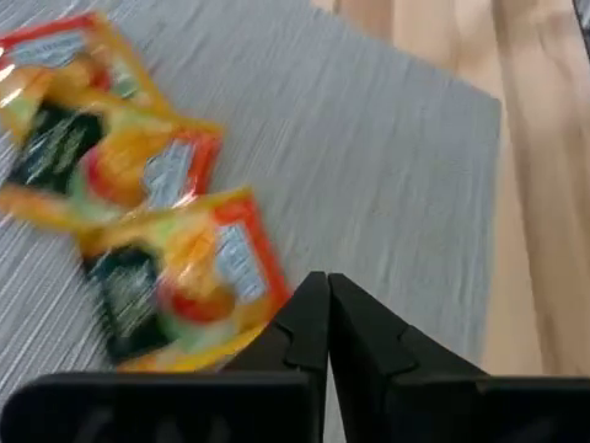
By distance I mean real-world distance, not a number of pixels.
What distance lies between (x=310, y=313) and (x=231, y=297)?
83 millimetres

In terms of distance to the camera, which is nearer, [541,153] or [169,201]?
[169,201]

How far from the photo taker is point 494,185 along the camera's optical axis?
0.24 m

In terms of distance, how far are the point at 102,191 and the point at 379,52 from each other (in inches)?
7.53

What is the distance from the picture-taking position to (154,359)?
139 millimetres

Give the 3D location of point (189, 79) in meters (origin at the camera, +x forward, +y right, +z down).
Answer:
(0.204, -0.054, -0.073)

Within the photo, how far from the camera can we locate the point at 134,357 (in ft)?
0.45

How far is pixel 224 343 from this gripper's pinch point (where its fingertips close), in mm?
60

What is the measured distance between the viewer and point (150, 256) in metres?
0.15

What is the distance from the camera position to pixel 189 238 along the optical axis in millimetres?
161

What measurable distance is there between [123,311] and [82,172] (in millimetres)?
61

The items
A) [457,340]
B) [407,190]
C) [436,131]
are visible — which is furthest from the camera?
[436,131]

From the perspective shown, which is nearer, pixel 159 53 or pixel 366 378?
pixel 366 378

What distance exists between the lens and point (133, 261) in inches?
5.98

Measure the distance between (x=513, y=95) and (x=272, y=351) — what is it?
292 millimetres

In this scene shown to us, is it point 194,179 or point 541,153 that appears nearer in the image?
point 194,179

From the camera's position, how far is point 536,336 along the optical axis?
20.1 centimetres

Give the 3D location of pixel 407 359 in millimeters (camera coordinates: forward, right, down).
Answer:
(62, 18, 22)

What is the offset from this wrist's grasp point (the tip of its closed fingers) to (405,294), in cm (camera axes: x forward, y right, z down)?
(7.9, 4.2, 1.5)

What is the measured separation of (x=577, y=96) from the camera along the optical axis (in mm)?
307

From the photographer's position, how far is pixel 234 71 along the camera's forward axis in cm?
21.5

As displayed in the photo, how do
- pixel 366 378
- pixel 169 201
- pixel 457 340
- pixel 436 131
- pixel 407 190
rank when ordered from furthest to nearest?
1. pixel 436 131
2. pixel 407 190
3. pixel 457 340
4. pixel 169 201
5. pixel 366 378

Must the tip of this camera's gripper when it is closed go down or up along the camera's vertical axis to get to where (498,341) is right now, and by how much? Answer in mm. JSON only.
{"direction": "down", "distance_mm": 39}

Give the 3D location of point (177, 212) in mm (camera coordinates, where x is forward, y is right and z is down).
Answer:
(165, -48, -4)

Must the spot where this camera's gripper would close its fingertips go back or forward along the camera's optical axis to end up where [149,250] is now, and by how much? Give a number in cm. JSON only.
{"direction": "forward", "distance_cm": 4.4}

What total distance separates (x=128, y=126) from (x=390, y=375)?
162 mm

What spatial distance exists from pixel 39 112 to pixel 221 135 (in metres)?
0.08
